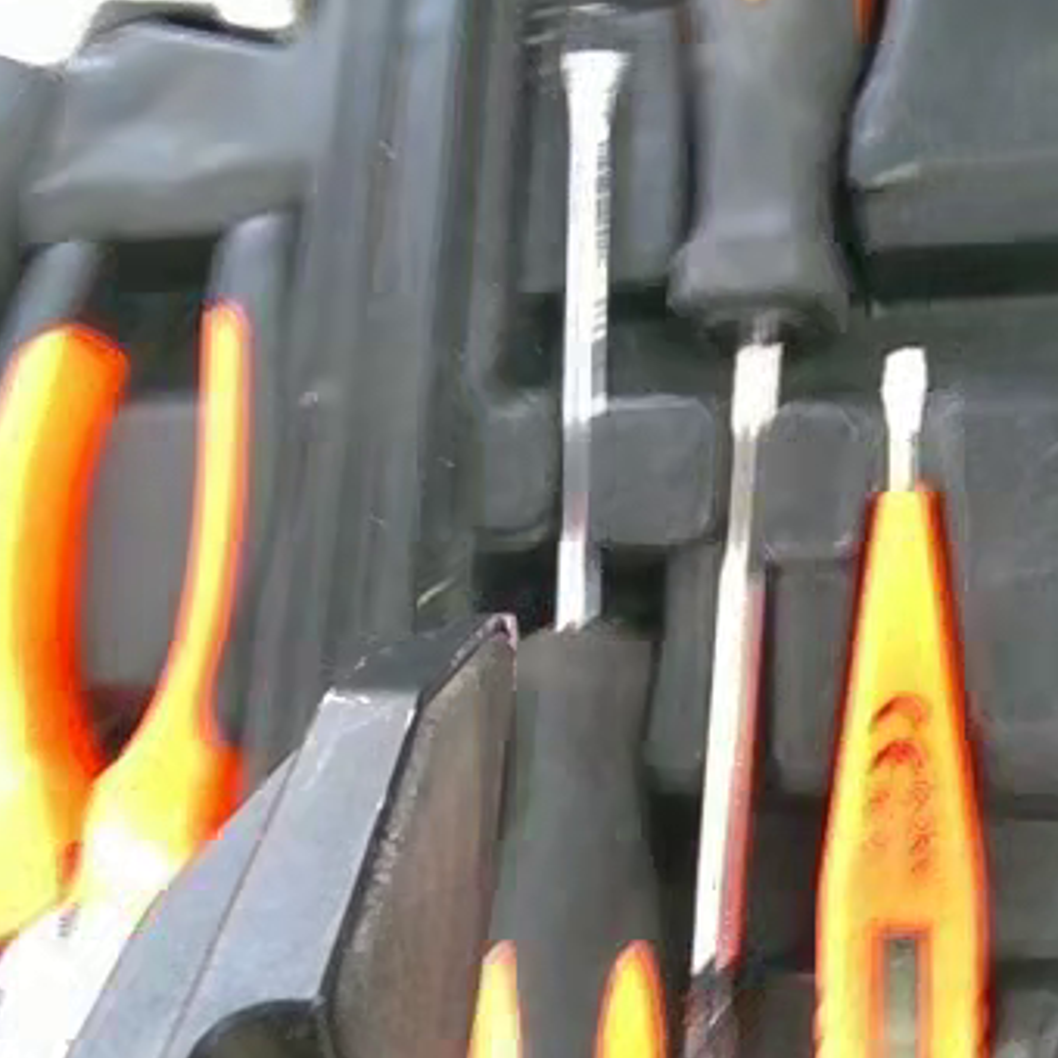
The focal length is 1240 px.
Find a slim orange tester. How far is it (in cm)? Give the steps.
Pixel: (891, 900)
Opposite edges: (826, 832), (981, 832)
Apparent size = 981 - 826 = 155 px
Actual size ≈ 1.8 cm
Distance = focal length * actual size / apparent size = 1240 * 1.8 / 155 = 14.4 cm
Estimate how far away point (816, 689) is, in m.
0.154
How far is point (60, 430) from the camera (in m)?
0.183
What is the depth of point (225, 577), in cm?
16.6
